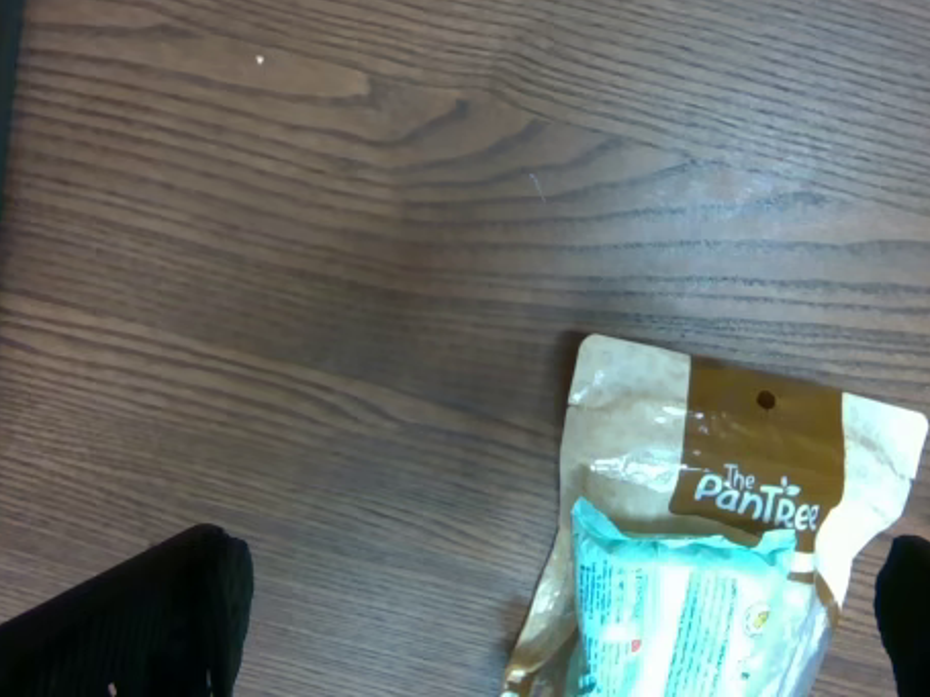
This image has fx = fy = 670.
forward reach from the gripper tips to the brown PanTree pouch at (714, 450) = 0.129 metres
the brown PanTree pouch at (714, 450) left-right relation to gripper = Right
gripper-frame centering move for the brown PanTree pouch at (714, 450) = Right by 0.059 metres / down by 0.074 metres
